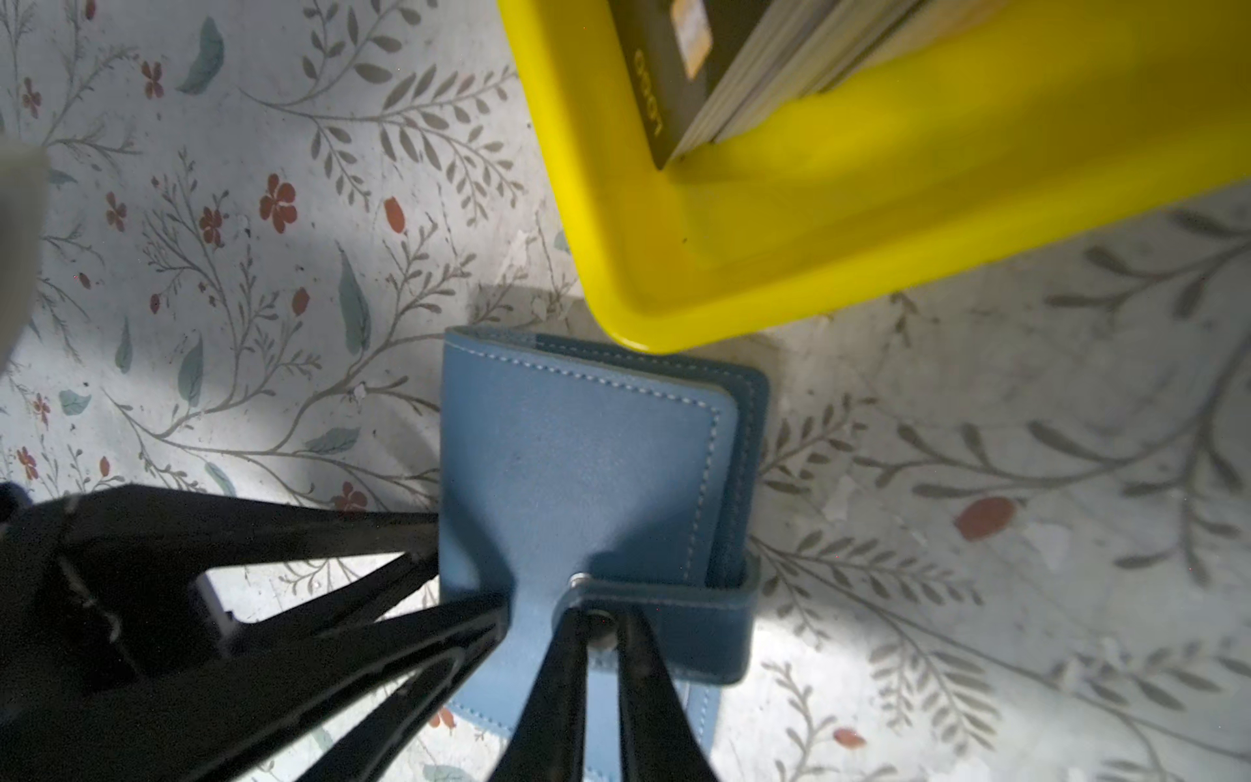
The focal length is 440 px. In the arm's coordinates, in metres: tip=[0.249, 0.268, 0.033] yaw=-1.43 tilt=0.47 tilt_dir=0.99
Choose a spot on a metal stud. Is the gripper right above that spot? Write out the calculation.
Metal stud: at (578, 580)
Spot straight below the gripper: (609, 634)
Error right in the image: about -0.009 m
Error up in the image: about 0.007 m
Image right, in the arm's axes = (cos(yaw), sin(yaw)) = (cos(-1.43), sin(-1.43)) = (0.140, -0.990)
Image up, in the arm's axes = (-sin(yaw), cos(yaw)) = (0.990, 0.140)
Move = error right * image right + error up * image up = -0.009 * (0.140, -0.990) + 0.007 * (0.990, 0.140) = (0.006, 0.010) m
New position = tip + move = (0.249, 0.268) + (0.006, 0.010) = (0.255, 0.278) m
Distance to move = sqrt(0.006^2 + 0.010^2) = 0.012 m
Lined up (within 0.02 m)? 0.012 < 0.02, so yes
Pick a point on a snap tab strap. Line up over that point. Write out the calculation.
Snap tab strap: at (683, 626)
Spot straight below the gripper: (609, 634)
Error right in the image: about 0.016 m
Error up in the image: about 0.004 m
Image right, in the arm's axes = (cos(yaw), sin(yaw)) = (cos(-1.43), sin(-1.43)) = (0.140, -0.990)
Image up, in the arm's axes = (-sin(yaw), cos(yaw)) = (0.990, 0.140)
Move = error right * image right + error up * image up = 0.016 * (0.140, -0.990) + 0.004 * (0.990, 0.140) = (0.006, -0.015) m
New position = tip + move = (0.249, 0.268) + (0.006, -0.015) = (0.255, 0.253) m
Distance to move = sqrt(0.006^2 + (-0.015)^2) = 0.016 m
Lined up already (within 0.02 m)? 0.016 < 0.02, so yes
